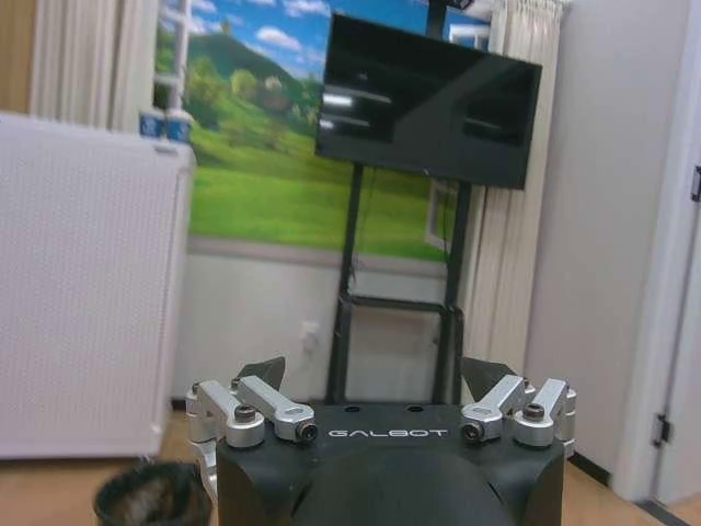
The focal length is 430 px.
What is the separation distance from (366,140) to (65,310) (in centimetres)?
122.6

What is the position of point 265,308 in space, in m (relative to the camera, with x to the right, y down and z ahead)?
(-0.391, 0.174, 1.964)

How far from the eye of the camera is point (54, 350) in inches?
51.53

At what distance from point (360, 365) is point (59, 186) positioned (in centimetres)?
143.1

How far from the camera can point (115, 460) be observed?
4.756ft

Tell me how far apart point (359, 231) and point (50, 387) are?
132.2 cm

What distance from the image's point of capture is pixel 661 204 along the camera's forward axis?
5.165 feet

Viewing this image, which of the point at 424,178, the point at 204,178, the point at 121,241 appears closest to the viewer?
the point at 121,241

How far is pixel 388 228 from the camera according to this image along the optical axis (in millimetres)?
2082

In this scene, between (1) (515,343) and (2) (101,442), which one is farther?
(1) (515,343)

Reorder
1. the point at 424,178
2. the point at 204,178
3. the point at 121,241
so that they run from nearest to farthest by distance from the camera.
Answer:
the point at 121,241, the point at 204,178, the point at 424,178

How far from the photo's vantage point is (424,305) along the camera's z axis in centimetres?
196.9

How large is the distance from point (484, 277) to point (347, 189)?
78.1 cm

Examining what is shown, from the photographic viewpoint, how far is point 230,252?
1899 millimetres

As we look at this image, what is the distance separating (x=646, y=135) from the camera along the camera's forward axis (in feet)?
5.494

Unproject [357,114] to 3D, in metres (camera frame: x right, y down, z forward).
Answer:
(0.024, -0.630, 1.744)

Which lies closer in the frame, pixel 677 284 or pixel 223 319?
pixel 677 284

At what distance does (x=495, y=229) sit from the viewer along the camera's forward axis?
207.5cm

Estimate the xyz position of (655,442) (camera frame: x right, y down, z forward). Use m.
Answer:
(1.130, 0.638, 1.595)

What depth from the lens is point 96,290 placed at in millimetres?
1325

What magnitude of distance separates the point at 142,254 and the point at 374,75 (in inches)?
44.25

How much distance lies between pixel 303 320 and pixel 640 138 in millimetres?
1594

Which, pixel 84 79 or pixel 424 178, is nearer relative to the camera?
pixel 84 79
